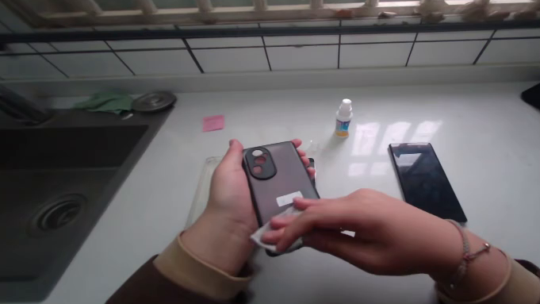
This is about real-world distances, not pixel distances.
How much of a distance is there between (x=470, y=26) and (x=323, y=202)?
496 mm

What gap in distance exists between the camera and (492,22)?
34.7 centimetres

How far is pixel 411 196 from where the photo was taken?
0.363 metres

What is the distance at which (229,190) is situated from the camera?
12.19 inches

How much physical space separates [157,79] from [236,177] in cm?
43.8

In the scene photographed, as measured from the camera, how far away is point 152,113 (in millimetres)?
608

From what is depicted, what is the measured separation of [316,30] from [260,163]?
13.25 inches

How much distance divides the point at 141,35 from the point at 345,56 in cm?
39.8

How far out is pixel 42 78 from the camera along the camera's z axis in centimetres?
63.7

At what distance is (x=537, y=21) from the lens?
330 millimetres

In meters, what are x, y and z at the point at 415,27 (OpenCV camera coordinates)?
(0.265, -0.300, 0.379)

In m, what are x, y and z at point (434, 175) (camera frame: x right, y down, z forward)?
(0.250, 0.051, 0.370)

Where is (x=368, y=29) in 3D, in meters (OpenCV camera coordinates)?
(0.181, -0.299, 0.399)

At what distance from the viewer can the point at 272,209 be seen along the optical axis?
12.06 inches

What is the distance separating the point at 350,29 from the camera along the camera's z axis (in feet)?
1.329

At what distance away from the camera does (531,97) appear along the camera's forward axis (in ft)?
1.374

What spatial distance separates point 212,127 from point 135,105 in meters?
0.192
